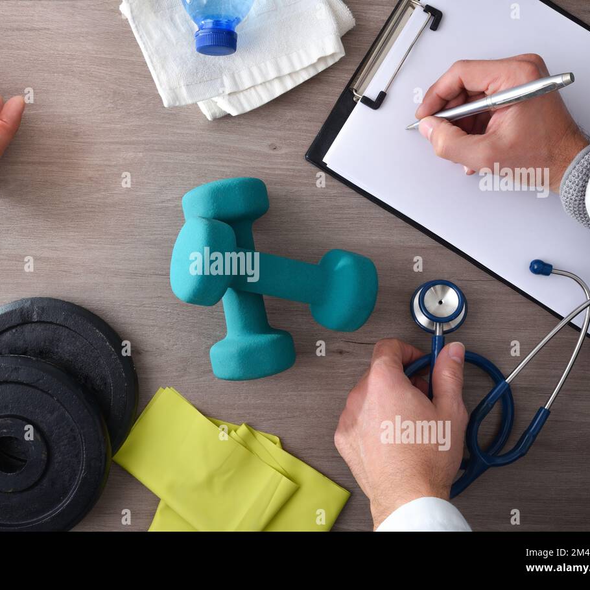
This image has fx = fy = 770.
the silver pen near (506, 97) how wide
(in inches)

0.5 inches

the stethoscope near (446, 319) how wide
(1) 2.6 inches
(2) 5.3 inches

2

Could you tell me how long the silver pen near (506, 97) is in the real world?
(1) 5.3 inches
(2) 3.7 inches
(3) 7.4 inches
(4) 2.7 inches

1

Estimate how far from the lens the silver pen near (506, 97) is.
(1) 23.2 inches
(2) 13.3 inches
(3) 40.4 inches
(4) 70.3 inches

1

